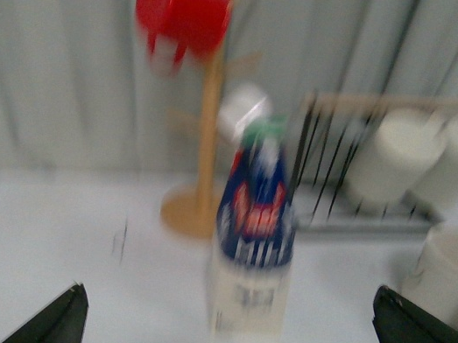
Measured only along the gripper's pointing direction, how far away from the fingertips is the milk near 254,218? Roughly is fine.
14 cm

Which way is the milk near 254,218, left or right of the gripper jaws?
right

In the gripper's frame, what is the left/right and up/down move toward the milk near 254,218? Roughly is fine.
4 cm right / 6 cm down

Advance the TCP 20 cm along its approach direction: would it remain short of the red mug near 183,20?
yes

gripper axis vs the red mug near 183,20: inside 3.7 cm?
no

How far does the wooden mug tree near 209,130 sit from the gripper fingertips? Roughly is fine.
35 cm

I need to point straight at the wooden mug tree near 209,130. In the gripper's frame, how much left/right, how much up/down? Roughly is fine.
1 cm right / 6 cm down

